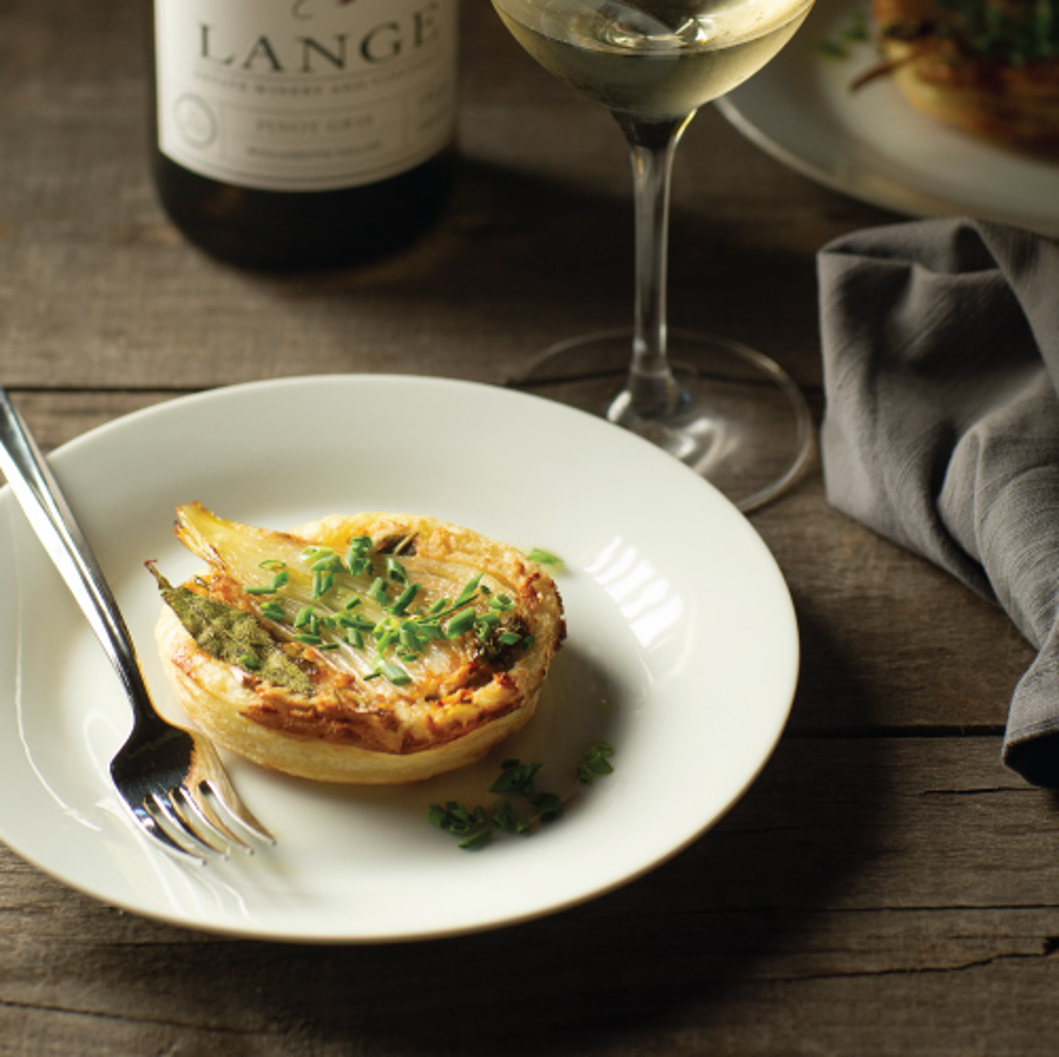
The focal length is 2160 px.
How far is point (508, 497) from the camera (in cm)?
50.9
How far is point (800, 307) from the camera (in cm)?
61.6
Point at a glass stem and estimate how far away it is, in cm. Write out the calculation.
Pixel: (649, 269)
Edges: (647, 417), (654, 121)
Apparent span = √((654 − 647)² + (417 − 121)²) = 296 px
True span ≈ 7.4 cm
Distance from the camera = focal length × true span / apparent span = 2160 × 7.4 / 296 = 54.0 cm
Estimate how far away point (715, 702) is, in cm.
45.1
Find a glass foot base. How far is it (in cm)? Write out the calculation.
Pixel: (709, 411)
Edges: (542, 356), (810, 449)
Apparent span = √((810 − 542)² + (449 − 356)²) = 284 px
True span ≈ 7.6 cm
Distance from the camera = focal length × true span / apparent span = 2160 × 7.6 / 284 = 57.8 cm
